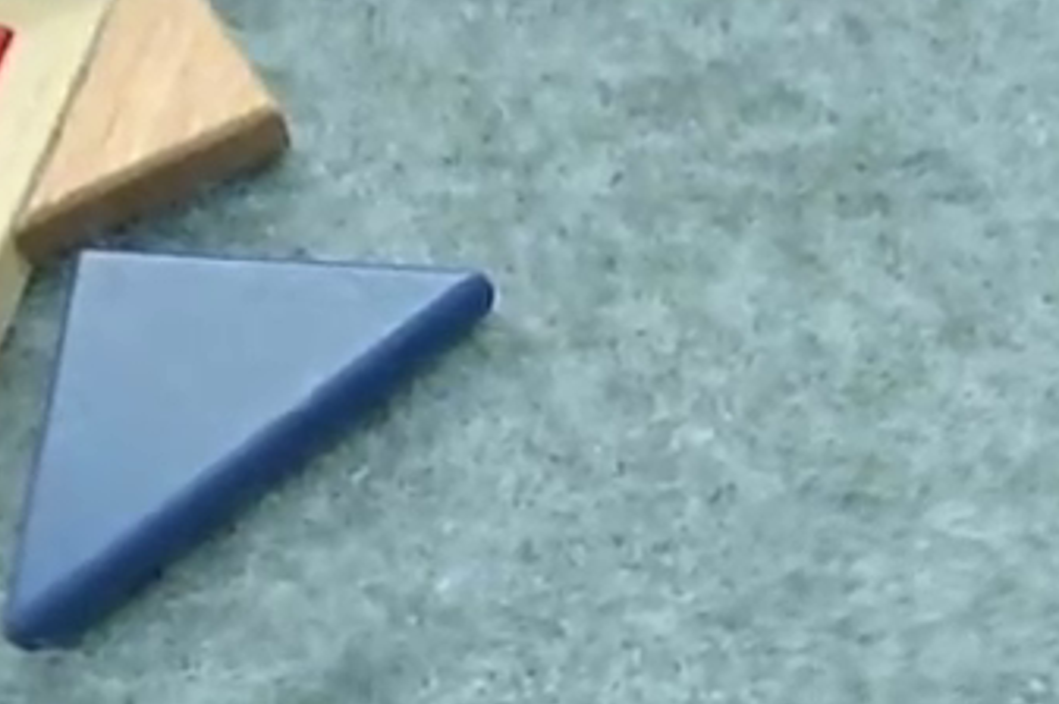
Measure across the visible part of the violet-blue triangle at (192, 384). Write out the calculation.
Physical span ≈ 3.5 cm
Endpoints: (91, 251), (270, 486)
Apparent span = √((270 − 91)² + (486 − 251)²) = 295 px
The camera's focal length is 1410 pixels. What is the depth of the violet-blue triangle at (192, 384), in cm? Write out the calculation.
Depth = focal length × physical span / apparent span = 1410 × 3.5 / 295 = 16.7 cm
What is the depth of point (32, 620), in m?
0.149
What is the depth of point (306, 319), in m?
0.161
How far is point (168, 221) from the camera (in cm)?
17.5
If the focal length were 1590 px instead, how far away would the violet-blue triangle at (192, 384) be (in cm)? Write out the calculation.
Depth = focal length × physical span / apparent span = 1590 × 3.5 / 295 = 18.9 cm
